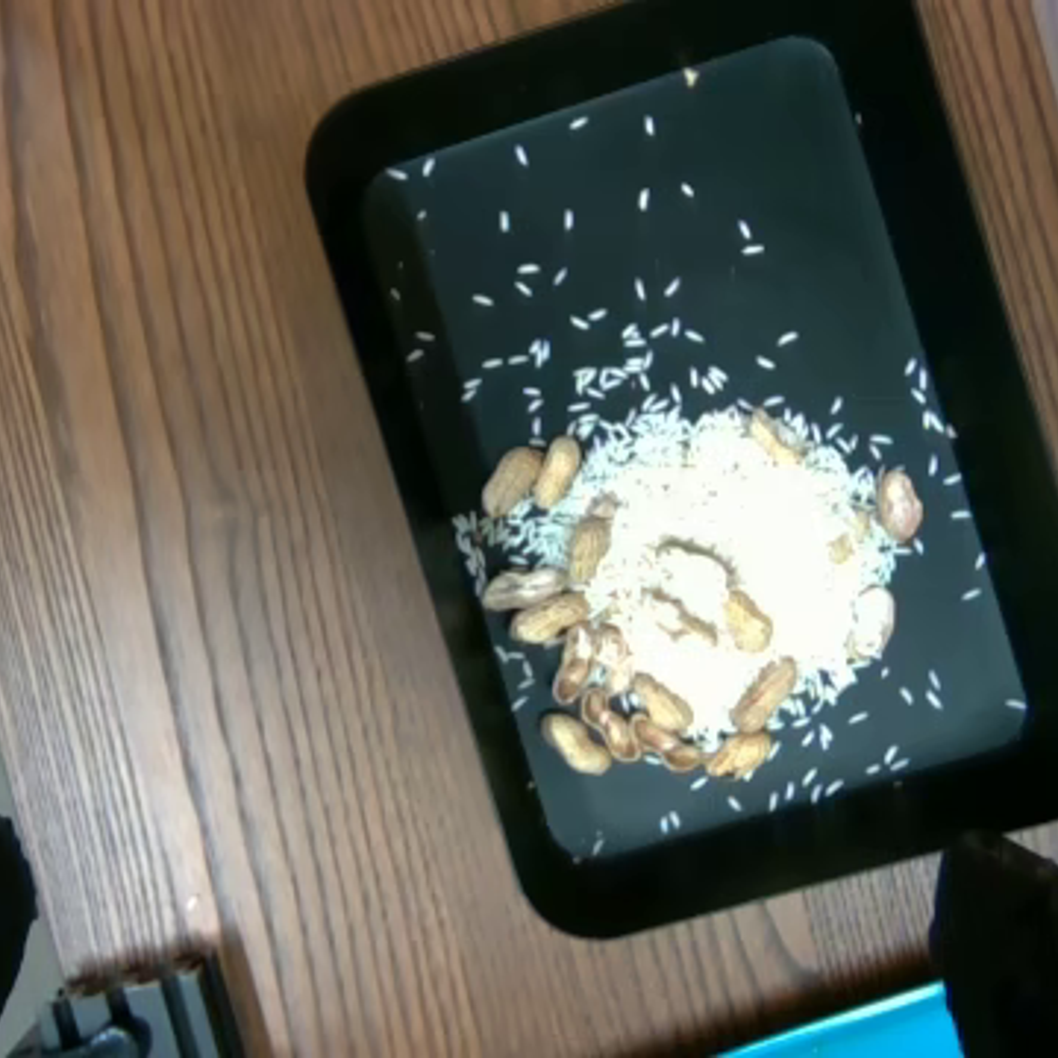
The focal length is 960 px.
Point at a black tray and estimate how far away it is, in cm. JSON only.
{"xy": [806, 142], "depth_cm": 31.6}
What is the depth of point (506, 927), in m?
0.334
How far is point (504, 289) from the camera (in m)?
0.324
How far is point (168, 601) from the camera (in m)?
0.338
